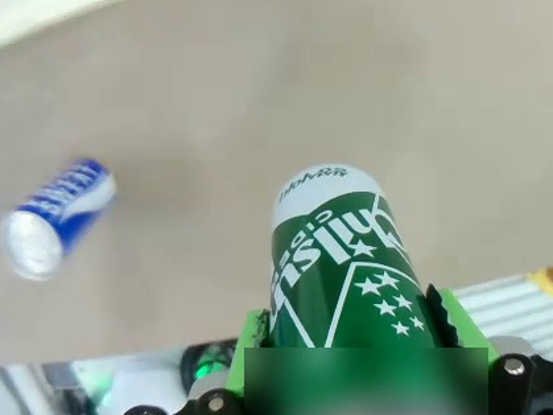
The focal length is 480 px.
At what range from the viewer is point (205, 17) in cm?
38.2

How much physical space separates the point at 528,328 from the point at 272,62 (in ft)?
1.874

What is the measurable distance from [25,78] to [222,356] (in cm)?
43.3

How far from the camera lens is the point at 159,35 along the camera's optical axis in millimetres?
388

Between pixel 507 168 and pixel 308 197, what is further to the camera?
pixel 507 168

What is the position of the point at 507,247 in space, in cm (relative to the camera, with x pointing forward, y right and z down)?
(46.0, 24.1, 4.3)

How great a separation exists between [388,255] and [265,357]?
0.166 feet

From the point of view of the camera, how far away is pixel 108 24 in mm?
384

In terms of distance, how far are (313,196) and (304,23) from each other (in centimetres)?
26.0

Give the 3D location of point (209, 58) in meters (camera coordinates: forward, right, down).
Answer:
(0.395, -0.060, -0.126)

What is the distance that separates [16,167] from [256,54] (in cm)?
26.5

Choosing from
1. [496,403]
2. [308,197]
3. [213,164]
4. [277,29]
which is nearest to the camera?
[496,403]

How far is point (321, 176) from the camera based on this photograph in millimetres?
183

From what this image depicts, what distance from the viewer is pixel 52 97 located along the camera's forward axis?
16.10 inches

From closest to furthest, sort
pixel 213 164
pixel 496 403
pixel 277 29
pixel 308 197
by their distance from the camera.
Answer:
pixel 496 403 → pixel 308 197 → pixel 277 29 → pixel 213 164

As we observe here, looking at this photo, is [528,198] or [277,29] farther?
[528,198]

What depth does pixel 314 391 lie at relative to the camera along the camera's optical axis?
9.7cm

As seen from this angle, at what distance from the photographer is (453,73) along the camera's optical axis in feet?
1.293

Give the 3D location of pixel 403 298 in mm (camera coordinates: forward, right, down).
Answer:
(124, 34, 25)

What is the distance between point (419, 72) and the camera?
0.395 metres

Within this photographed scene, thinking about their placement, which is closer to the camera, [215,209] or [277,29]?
[277,29]

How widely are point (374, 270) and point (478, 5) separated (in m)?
0.342

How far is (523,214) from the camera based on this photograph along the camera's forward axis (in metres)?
0.446
